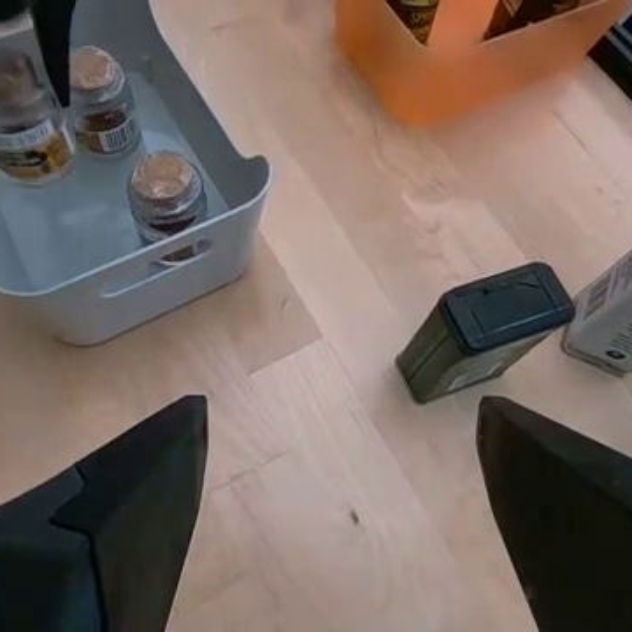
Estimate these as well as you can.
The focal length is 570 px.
<question>Is the dark tin @ (x=483, y=329)'s pixel x-coordinate greater than half the image width?</question>
<answer>Yes.</answer>
<question>If this photo were printed as a transparency, would the dark tin @ (x=483, y=329) appear on the right or left when viewed face-down?</question>
<answer>Left.</answer>
